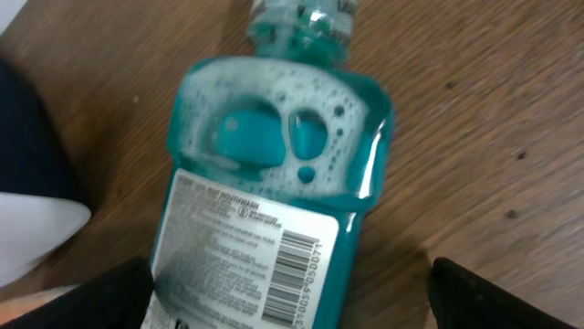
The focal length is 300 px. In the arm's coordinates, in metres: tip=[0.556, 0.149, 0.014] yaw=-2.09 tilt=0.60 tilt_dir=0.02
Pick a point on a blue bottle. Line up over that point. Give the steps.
Blue bottle: pixel (280, 133)
Where the gripper would land: (288, 272)
Error right in the picture ≈ 0.004 m
Error up in the picture ≈ 0.041 m
Picture right, in the arm's axes = (cos(yaw), sin(yaw)) = (cos(-2.09), sin(-2.09)) = (-0.496, -0.868)
Picture up, in the arm's axes = (-sin(yaw), cos(yaw)) = (0.868, -0.496)
Move = error right × picture right + error up × picture up = 0.004 × (-0.496, -0.868) + 0.041 × (0.868, -0.496) = (0.034, -0.024) m
Goal = tip + move = (0.556, 0.149) + (0.034, -0.024) = (0.590, 0.125) m
Length of the move = √(0.034² + (-0.024)²) = 0.042 m
Lined up before moving (within 0.02 m)? 0.042 ≥ 0.02, so no
